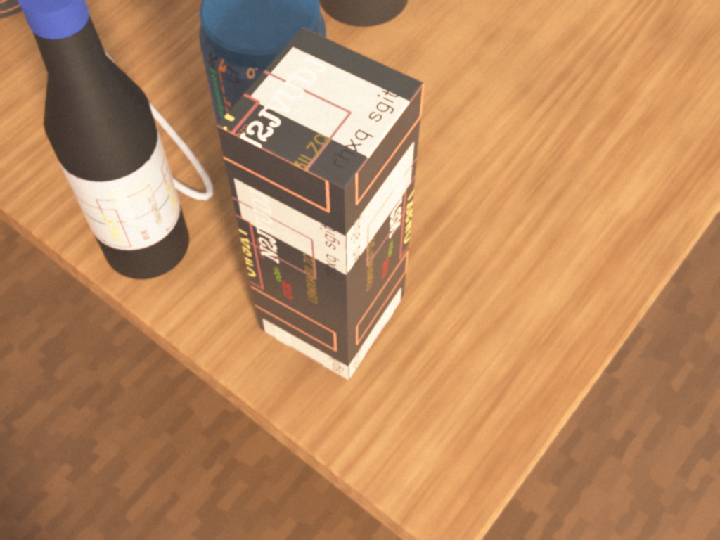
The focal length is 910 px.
Order the spot at pixel (126, 303) and the box at (325, 195) by distance to the camera: which is closest?
the box at (325, 195)
How much distance lies between the box at (325, 195) and the bottle at (107, 144), point to point? Measure in inches. No need to be exact.
6 inches
Estimate how far from the lens the bottle at (107, 144) is. Measure in inches. No need to be exact.
20 inches
Estimate, in the real 3D scene, the distance from the spot at pixel (289, 295) to the spot at pixel (254, 231). Measure in inches. No need to be exact.
2 inches
